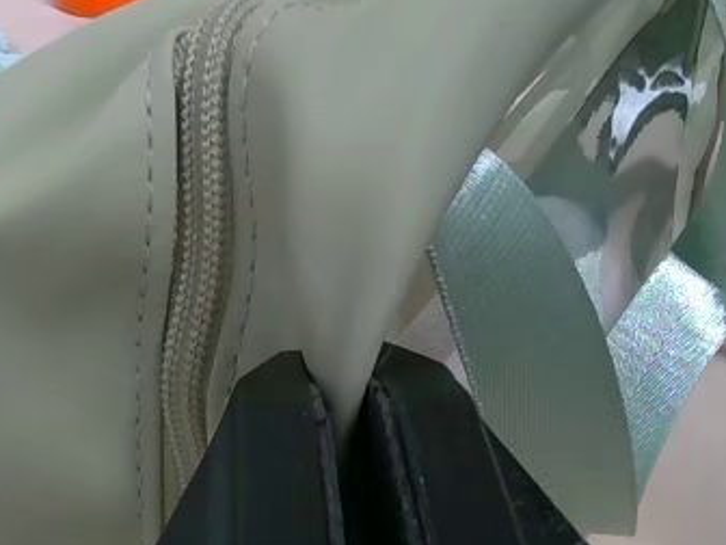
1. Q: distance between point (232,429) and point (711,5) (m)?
Roughly 0.138 m.
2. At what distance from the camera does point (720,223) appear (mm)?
Estimated at 184 mm.
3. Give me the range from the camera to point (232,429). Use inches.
Roughly 2.8 in from the viewpoint.
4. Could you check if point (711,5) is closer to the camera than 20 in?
yep
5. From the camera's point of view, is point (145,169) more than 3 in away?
yep
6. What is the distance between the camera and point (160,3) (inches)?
Depth: 5.3 in.
